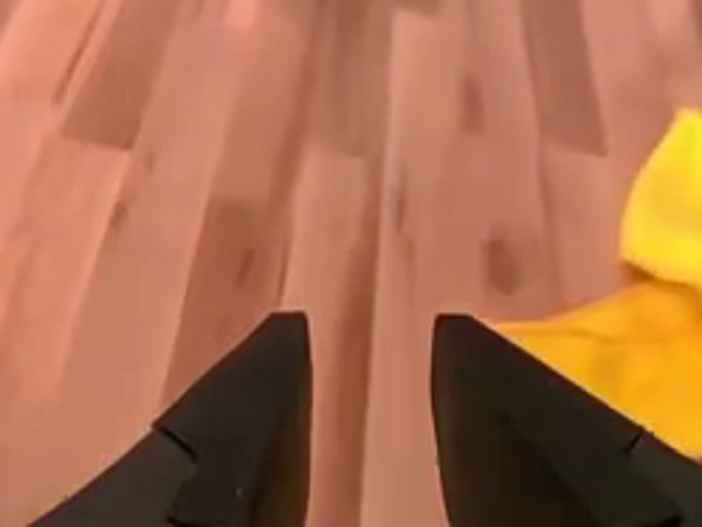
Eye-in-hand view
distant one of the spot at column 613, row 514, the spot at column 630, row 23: the spot at column 630, row 23
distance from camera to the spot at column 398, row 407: 41 cm
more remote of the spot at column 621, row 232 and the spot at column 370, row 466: the spot at column 621, row 232
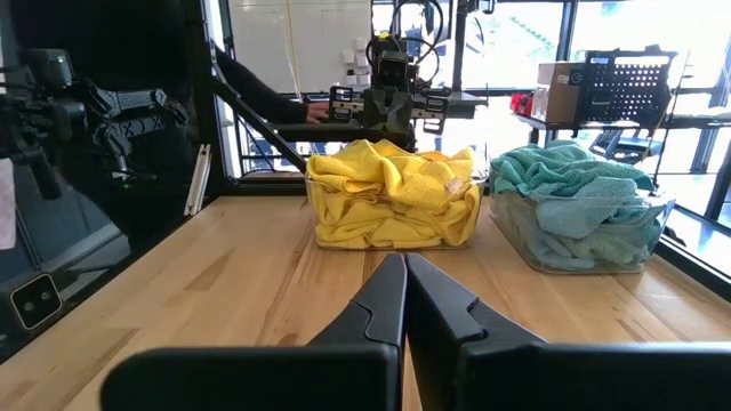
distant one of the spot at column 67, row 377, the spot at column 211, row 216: the spot at column 211, row 216
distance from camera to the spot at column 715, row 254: 234 cm
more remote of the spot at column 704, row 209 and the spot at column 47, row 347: the spot at column 704, row 209
